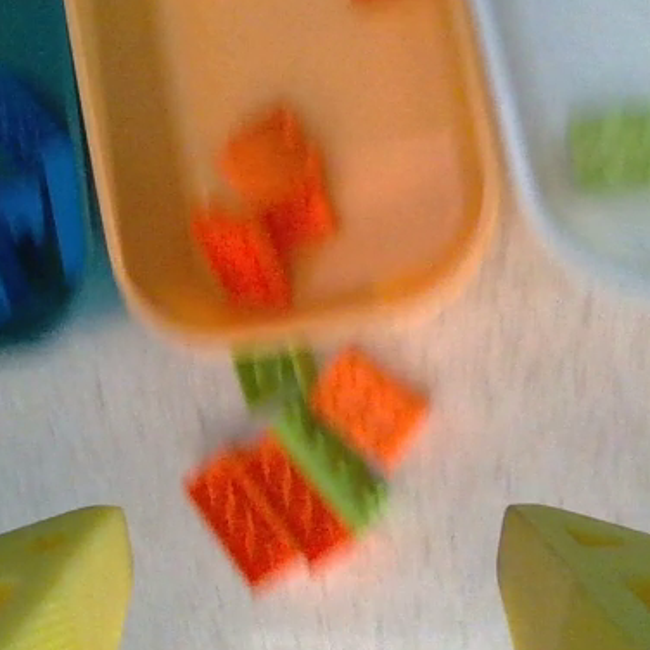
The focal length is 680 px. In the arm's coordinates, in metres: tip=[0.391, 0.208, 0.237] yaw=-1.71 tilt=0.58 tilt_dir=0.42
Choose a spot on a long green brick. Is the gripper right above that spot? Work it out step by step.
Long green brick: at (344, 481)
Going straight down, the gripper lands at: (477, 376)
Gap right in the picture ≈ -0.055 m
Gap up in the picture ≈ -0.043 m
Picture right, in the arm's axes = (cos(yaw), sin(yaw)) = (cos(-1.71), sin(-1.71)) = (-0.139, -0.990)
Picture up, in the arm's axes = (-sin(yaw), cos(yaw)) = (0.990, -0.139)
Move = gap right × picture right + gap up × picture up = -0.055 × (-0.139, -0.990) + (-0.043) × (0.990, -0.139) = (-0.035, 0.060) m
New position = tip + move = (0.391, 0.208) + (-0.035, 0.060) = (0.356, 0.268) m
Length of the move = √((-0.035)² + 0.060²) = 0.069 m
Lined up (within 0.02 m)? 0.069 ≥ 0.02, so no
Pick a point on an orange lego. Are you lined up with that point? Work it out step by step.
Orange lego: at (360, 401)
Going straight down, the gripper lands at: (477, 376)
Gap right in the picture ≈ -0.049 m
Gap up in the picture ≈ -0.010 m
Picture right, in the arm's axes = (cos(yaw), sin(yaw)) = (cos(-1.71), sin(-1.71)) = (-0.139, -0.990)
Picture up, in the arm's axes = (-sin(yaw), cos(yaw)) = (0.990, -0.139)
Move = gap right × picture right + gap up × picture up = -0.049 × (-0.139, -0.990) + (-0.010) × (0.990, -0.139) = (-0.003, 0.050) m
New position = tip + move = (0.391, 0.208) + (-0.003, 0.050) = (0.388, 0.258) m
Length of the move = √((-0.003)² + 0.050²) = 0.050 m
Lined up (within 0.02 m)? 0.050 ≥ 0.02, so no
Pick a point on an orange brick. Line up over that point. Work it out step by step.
Orange brick: at (256, 540)
Going straight down, the gripper lands at: (477, 376)
Gap right in the picture ≈ -0.101 m
Gap up in the picture ≈ -0.077 m
Picture right, in the arm's axes = (cos(yaw), sin(yaw)) = (cos(-1.71), sin(-1.71)) = (-0.139, -0.990)
Picture up, in the arm's axes = (-sin(yaw), cos(yaw)) = (0.990, -0.139)
Move = gap right × picture right + gap up × picture up = -0.101 × (-0.139, -0.990) + (-0.077) × (0.990, -0.139) = (-0.062, 0.111) m
New position = tip + move = (0.391, 0.208) + (-0.062, 0.111) = (0.329, 0.319) m
Length of the move = √((-0.062)² + 0.111²) = 0.127 m
Lined up already (within 0.02 m)? 0.127 ≥ 0.02, so no
